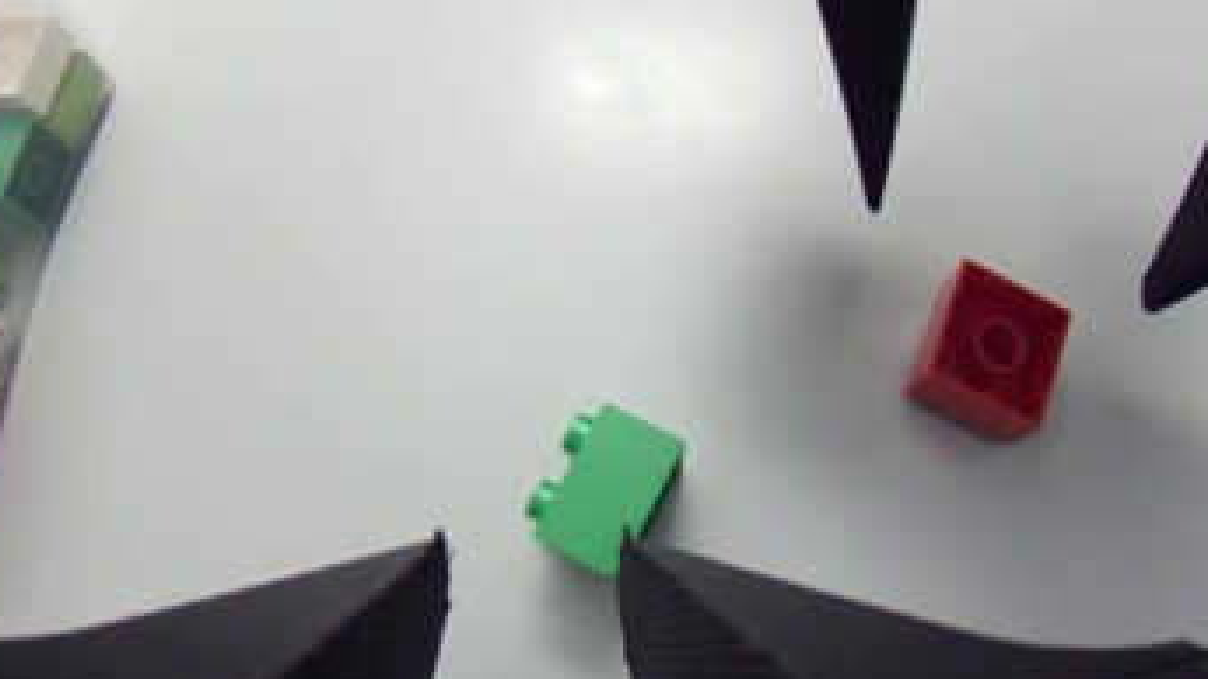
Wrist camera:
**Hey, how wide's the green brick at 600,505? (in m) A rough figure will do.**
approximately 0.02 m

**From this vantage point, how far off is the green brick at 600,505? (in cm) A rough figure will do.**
approximately 16 cm

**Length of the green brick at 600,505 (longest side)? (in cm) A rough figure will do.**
approximately 3 cm

